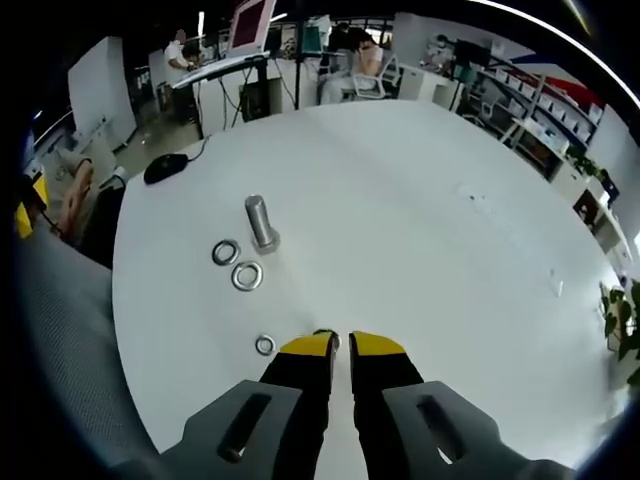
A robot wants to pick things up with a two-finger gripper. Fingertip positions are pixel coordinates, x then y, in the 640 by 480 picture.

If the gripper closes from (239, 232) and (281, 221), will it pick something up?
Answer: Yes

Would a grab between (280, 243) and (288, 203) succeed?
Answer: No

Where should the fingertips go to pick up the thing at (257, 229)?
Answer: [[236, 230], [284, 218]]

